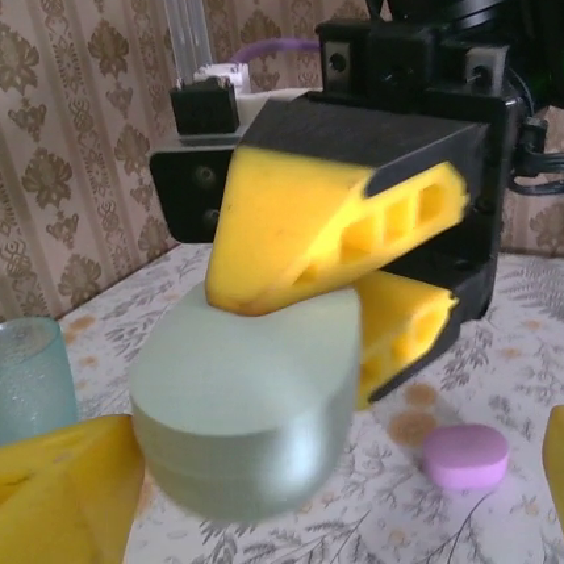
how wide would u say the pink case @ [466, 455] is

Somewhere near 57 millimeters.

Which sits closer to the camera, the pink case @ [466, 455] or the charging case @ [237, 421], in this frame?

Should be the charging case.

Report the depth value at the teal cup.

Somewhere near 353 millimeters.

